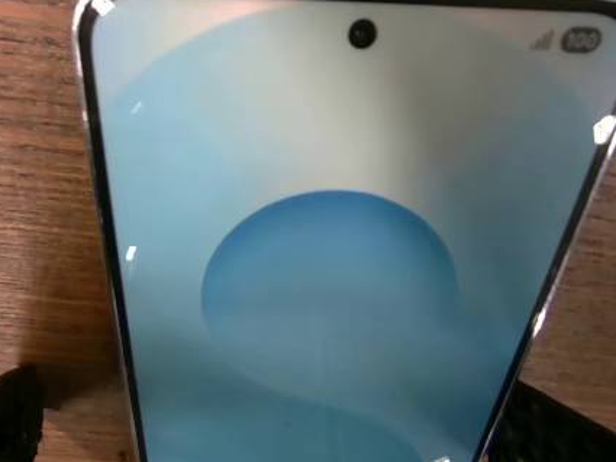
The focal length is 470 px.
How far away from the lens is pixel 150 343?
0.078 metres

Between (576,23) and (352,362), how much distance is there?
0.193 ft

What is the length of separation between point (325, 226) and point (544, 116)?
0.108 ft

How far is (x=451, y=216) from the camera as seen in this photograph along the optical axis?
7.1cm

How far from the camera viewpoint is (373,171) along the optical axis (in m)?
0.067

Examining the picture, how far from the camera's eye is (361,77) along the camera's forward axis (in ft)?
0.201

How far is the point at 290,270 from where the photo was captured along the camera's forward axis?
7.3 centimetres

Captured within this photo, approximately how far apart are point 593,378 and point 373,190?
68 mm

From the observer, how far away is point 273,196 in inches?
2.64

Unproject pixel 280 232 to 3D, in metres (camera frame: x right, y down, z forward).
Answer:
(-0.004, 0.000, 0.070)

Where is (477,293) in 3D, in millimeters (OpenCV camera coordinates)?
(27, 10, 78)

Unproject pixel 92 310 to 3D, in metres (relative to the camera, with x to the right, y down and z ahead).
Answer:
(-0.039, 0.015, 0.083)

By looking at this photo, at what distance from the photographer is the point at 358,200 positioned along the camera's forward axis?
0.225ft

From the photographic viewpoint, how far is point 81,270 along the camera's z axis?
3.09 inches

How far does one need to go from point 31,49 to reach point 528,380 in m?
0.106

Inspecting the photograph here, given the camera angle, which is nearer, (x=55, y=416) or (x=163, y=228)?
(x=163, y=228)

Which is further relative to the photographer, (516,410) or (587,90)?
(516,410)

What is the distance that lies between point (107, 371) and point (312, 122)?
6.4cm

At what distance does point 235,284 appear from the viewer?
0.073 metres

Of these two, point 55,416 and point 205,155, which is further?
point 55,416

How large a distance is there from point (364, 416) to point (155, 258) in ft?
0.158
